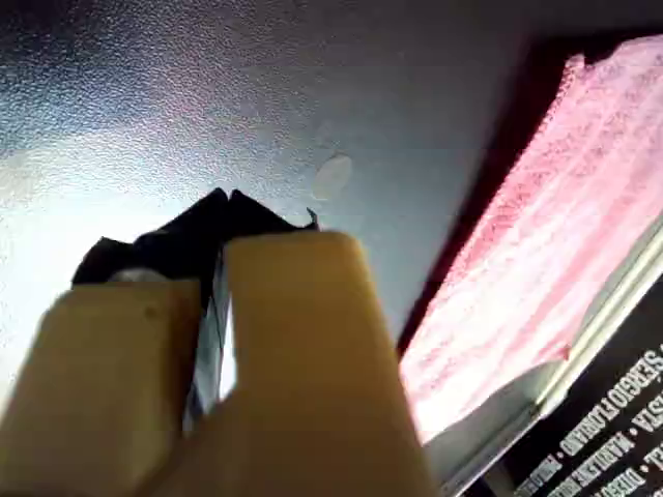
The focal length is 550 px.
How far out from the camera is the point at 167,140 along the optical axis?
97mm

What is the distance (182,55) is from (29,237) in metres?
0.042

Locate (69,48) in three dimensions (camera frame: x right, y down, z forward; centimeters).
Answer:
(-3.5, -3.0, 7.8)

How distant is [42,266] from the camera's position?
101 millimetres

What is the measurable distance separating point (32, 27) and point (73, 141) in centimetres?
1.9

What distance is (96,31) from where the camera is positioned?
3.10 inches

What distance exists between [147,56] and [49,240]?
0.126 feet

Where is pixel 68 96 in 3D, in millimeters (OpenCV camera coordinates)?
(-37, -25, 83)

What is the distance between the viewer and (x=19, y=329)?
10.8 cm

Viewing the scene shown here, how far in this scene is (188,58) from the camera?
89mm

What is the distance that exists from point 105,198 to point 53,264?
0.017m

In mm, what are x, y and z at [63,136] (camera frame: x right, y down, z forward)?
(-40, -19, 87)

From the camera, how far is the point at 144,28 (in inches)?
3.23

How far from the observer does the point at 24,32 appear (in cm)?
7.4

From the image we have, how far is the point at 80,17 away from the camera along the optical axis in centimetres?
7.6

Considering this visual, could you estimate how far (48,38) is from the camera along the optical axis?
76mm
